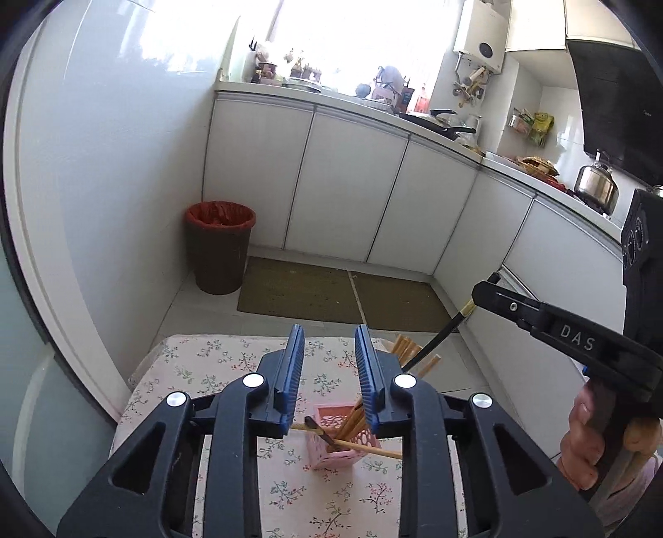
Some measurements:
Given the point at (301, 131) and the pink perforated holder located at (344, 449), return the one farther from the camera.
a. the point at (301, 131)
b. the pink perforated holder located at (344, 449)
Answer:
a
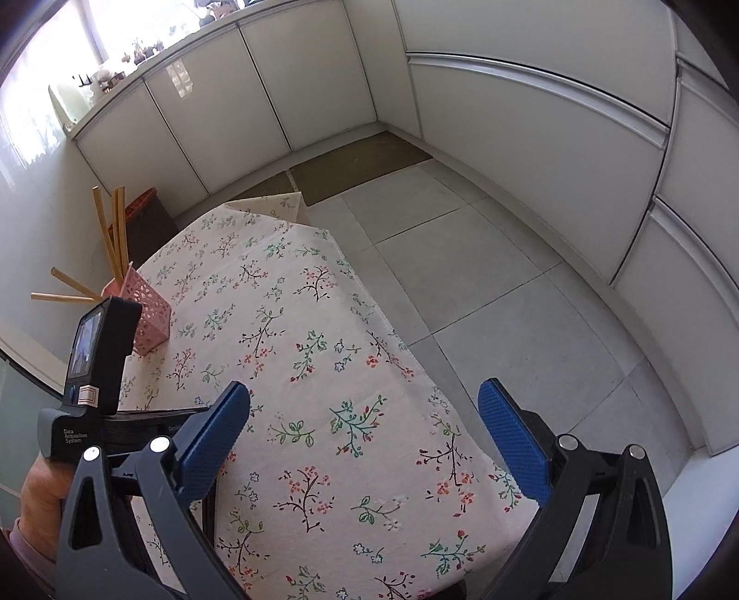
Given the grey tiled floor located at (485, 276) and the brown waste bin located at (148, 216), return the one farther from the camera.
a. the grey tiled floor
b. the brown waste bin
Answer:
b
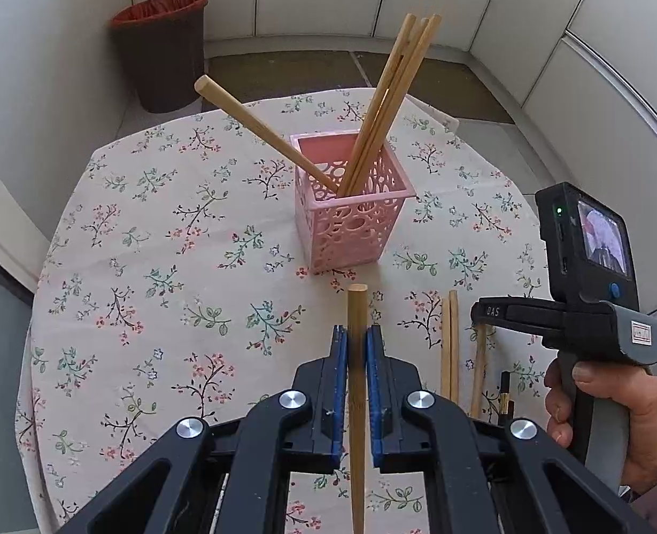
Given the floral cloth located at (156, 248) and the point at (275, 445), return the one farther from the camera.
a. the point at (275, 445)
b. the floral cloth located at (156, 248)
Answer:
b
